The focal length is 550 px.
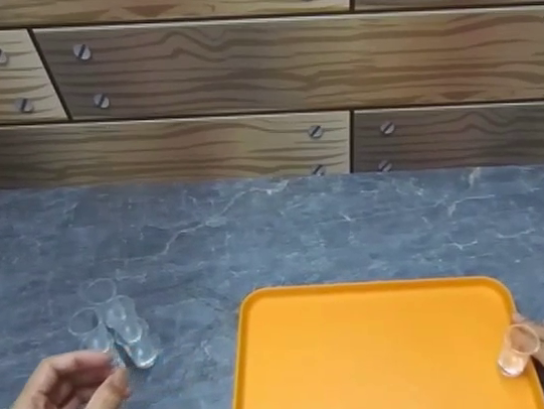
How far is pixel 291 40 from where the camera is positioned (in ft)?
2.076

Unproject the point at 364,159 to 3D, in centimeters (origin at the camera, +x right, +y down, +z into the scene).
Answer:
(12.8, -6.2, 75.1)

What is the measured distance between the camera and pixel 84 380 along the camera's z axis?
476mm

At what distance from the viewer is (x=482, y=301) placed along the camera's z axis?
22.96 inches

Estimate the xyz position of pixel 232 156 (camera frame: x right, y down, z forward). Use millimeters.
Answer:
(-52, -65, 759)

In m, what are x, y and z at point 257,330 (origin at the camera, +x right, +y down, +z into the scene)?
(-0.015, 0.137, 0.594)

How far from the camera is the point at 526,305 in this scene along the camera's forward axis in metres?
0.588

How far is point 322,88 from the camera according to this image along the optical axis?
67.4 cm

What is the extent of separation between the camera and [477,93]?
2.198ft

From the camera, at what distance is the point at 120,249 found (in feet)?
2.325

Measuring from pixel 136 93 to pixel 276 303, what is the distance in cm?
30.8

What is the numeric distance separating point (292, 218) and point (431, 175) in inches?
8.08

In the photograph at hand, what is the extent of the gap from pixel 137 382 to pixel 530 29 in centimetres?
58.2

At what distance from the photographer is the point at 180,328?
618mm

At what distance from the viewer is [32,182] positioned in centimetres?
81.1
